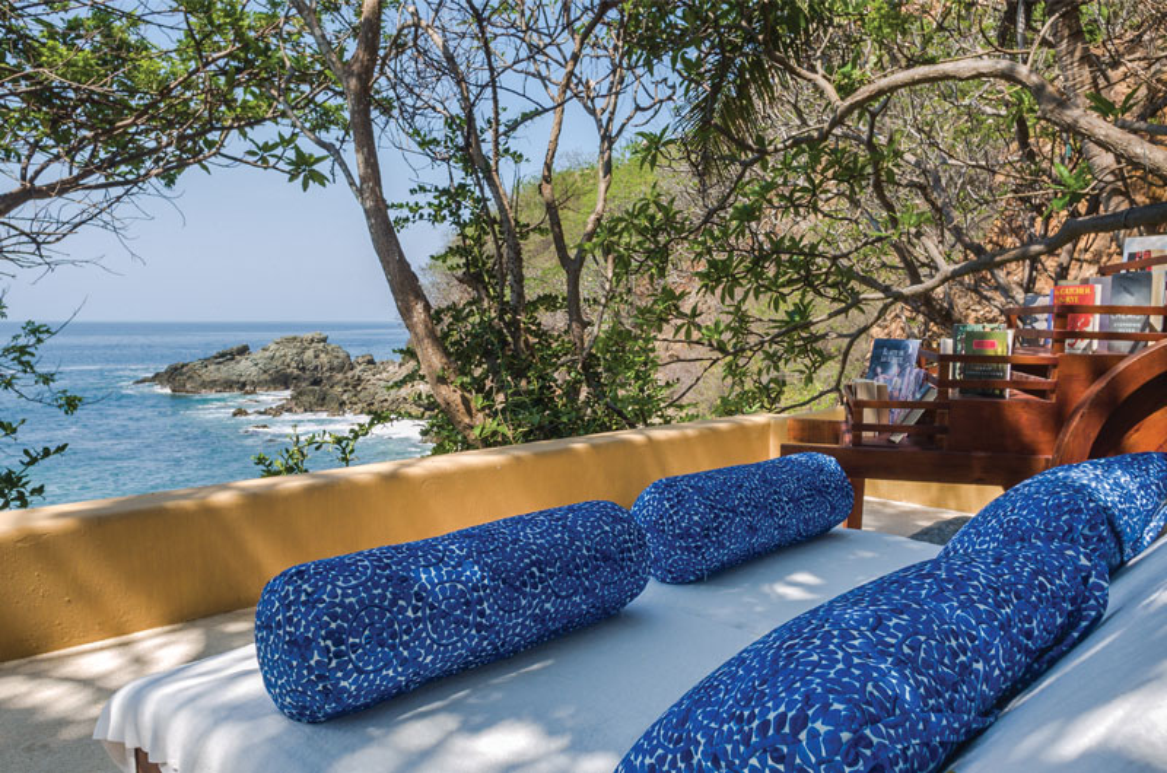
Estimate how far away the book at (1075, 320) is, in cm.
272.9
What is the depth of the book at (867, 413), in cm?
285.4
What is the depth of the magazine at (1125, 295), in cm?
257.0
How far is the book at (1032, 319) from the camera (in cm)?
331.6
